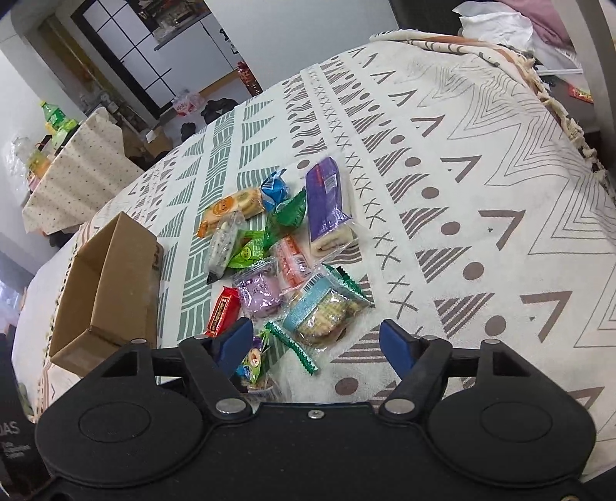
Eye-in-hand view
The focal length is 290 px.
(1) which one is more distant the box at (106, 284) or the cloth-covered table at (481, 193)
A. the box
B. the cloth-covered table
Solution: A
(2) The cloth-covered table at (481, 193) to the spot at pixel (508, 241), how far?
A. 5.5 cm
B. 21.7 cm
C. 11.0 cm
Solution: A
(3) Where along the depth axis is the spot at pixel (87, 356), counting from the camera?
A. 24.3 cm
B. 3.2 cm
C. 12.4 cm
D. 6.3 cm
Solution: A
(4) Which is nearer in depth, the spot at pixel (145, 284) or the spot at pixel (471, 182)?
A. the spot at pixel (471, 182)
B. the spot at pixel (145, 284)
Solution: A
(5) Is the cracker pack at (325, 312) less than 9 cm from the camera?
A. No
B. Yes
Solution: A
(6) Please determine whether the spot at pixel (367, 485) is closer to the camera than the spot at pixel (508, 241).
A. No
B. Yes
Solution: B
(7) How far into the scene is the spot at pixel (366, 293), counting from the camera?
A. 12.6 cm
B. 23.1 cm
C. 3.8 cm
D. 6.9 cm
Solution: B
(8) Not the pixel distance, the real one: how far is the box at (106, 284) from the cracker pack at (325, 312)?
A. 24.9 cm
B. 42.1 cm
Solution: A
